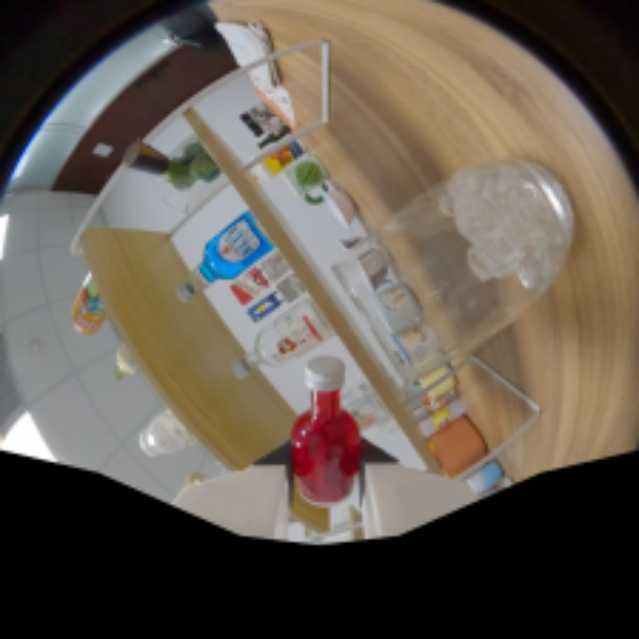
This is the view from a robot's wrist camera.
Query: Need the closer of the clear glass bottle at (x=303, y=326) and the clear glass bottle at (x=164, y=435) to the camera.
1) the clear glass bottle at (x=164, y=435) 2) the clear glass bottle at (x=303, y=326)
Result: 2
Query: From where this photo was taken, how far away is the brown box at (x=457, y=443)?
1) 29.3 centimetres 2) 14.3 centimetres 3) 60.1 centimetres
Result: 3
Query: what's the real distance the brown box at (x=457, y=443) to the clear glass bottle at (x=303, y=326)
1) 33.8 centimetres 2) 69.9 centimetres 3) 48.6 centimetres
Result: 2
